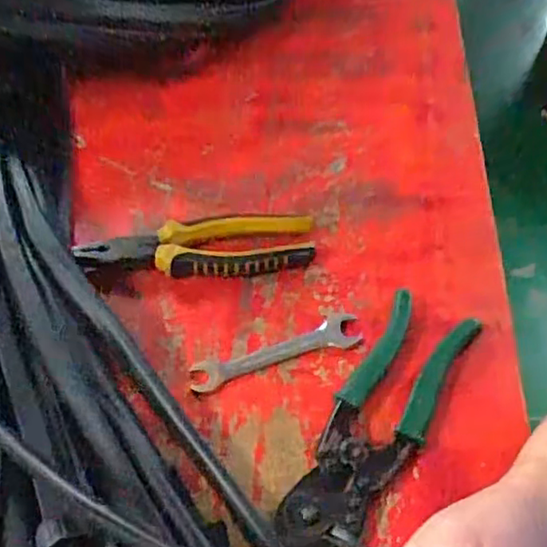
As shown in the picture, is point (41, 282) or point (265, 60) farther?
point (265, 60)

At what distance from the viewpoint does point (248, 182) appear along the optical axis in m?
0.60

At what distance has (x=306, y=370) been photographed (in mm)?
472

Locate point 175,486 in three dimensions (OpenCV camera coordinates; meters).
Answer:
(-0.065, 0.140, 0.405)

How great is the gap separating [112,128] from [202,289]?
23.8cm

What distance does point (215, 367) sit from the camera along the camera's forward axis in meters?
0.47

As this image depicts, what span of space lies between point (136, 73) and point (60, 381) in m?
0.37

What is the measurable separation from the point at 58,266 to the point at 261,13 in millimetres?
392

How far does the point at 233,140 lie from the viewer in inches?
25.51

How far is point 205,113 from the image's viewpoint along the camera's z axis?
0.69 m

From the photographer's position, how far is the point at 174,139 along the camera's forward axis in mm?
671

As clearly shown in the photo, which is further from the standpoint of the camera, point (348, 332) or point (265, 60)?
point (265, 60)

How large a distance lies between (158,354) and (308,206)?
198 mm

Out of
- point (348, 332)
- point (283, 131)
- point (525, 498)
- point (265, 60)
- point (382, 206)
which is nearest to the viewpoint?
point (525, 498)

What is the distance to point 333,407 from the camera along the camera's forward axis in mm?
439

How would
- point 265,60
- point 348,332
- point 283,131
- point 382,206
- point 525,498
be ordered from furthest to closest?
point 265,60
point 283,131
point 382,206
point 348,332
point 525,498

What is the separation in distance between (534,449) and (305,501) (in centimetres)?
14.2

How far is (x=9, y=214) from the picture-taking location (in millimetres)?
537

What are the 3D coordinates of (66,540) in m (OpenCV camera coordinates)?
(-0.115, 0.148, 0.340)

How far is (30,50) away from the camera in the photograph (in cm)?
63.8

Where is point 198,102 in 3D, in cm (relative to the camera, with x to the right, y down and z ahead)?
(-7.8, -17.5, 69.5)

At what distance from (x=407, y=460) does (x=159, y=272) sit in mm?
248

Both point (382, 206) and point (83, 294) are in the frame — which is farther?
point (382, 206)
